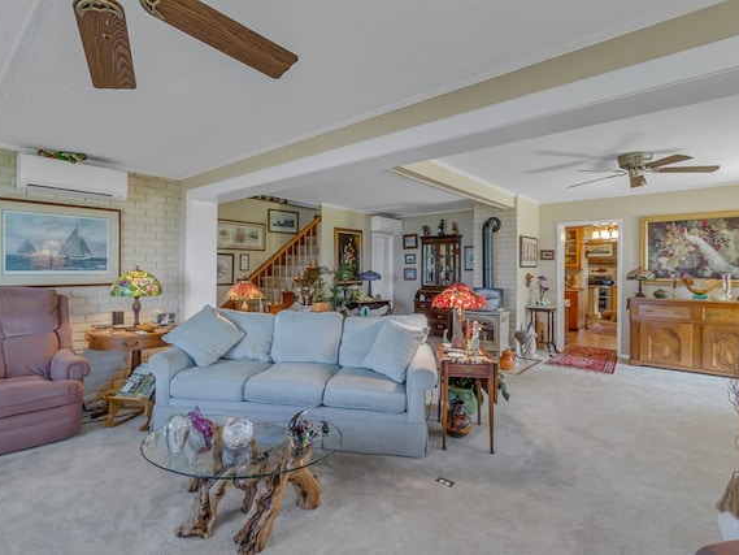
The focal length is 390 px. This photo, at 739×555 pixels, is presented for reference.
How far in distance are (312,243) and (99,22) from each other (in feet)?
18.4

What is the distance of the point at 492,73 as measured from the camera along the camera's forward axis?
7.34 ft

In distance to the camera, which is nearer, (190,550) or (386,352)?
(190,550)

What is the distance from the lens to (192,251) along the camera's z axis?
450 centimetres

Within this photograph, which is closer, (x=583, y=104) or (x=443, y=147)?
(x=583, y=104)

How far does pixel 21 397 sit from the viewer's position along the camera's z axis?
268cm

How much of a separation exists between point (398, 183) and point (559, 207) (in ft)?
10.1

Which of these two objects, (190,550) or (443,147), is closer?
(190,550)

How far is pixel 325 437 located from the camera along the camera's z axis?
2201 mm

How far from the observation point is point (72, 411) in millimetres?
2941

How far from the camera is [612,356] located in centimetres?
604

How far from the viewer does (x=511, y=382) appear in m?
4.60

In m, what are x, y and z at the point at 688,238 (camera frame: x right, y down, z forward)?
(4.44, -0.54, 5.60)

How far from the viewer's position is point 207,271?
4659 millimetres

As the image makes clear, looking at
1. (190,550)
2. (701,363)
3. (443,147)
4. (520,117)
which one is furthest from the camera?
(701,363)

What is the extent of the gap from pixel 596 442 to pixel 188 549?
2.88 meters

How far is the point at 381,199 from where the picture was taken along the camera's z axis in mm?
6446

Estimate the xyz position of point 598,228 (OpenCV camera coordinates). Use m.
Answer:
(5.29, -1.15, 9.24)

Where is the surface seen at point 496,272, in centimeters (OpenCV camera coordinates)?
(203, -8, 630)

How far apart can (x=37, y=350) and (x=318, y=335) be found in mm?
2402

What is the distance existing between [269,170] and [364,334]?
1.76 meters

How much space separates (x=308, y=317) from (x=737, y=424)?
3846 millimetres

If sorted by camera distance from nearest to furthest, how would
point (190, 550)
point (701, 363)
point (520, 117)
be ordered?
point (190, 550) < point (520, 117) < point (701, 363)
